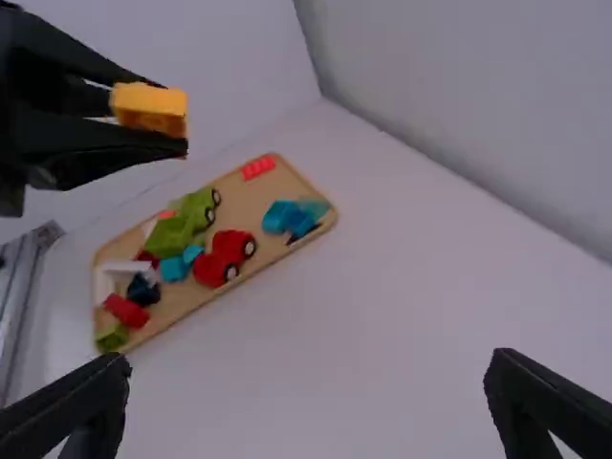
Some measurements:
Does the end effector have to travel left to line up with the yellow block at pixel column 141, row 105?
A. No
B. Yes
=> B.
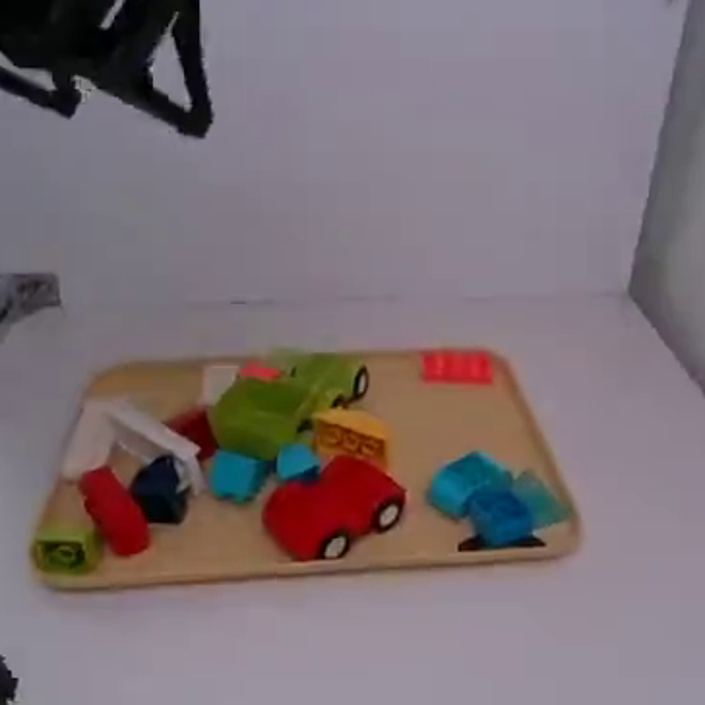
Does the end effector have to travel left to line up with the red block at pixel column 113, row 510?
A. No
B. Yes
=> B.
